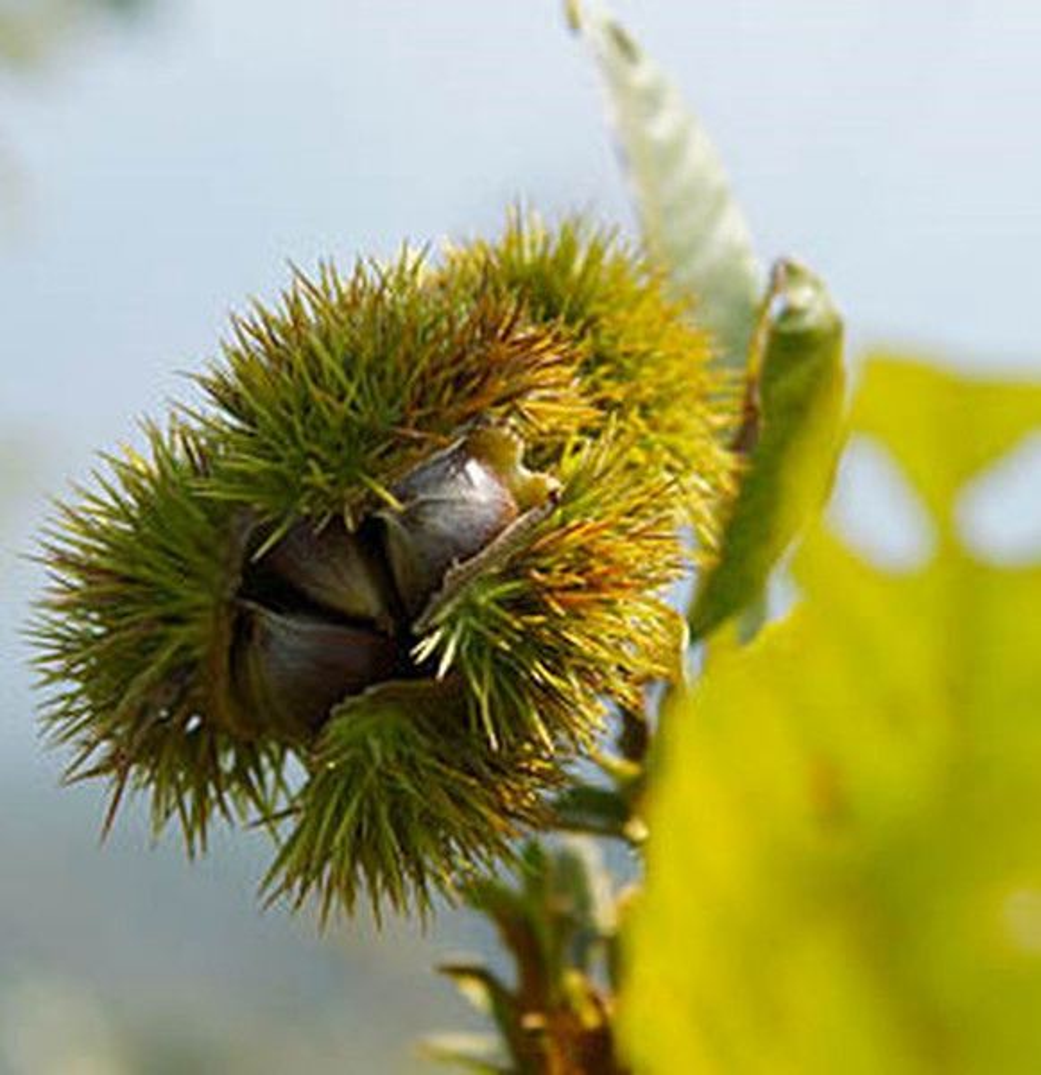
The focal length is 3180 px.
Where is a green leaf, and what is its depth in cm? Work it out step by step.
Location: (780, 441)
Endpoints: (705, 635), (819, 280)
Size in the image = √((819 − 705)² + (635 − 280)²) = 373 px
Real size ≈ 4.3 cm
Depth = focal length × real size / size in the image = 3180 × 4.3 / 373 = 36.7 cm
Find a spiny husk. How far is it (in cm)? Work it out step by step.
Location: (391, 504)
Endpoints: (117, 799), (671, 305)
Size in the image = √((671 − 117)² + (799 − 305)²) = 742 px
Real size ≈ 7.9 cm
Depth = focal length × real size / size in the image = 3180 × 7.9 / 742 = 33.9 cm
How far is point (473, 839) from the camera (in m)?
0.334
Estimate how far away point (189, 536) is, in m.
0.345
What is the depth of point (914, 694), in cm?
18.7
